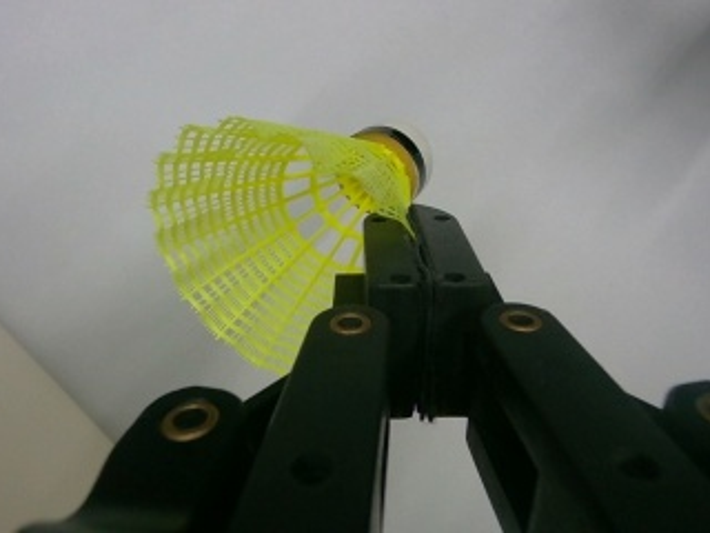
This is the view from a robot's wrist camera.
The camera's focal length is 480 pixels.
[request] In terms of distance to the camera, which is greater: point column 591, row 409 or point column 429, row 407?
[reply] Point column 429, row 407 is more distant.
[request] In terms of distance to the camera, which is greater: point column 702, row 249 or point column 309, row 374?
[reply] Point column 702, row 249 is more distant.
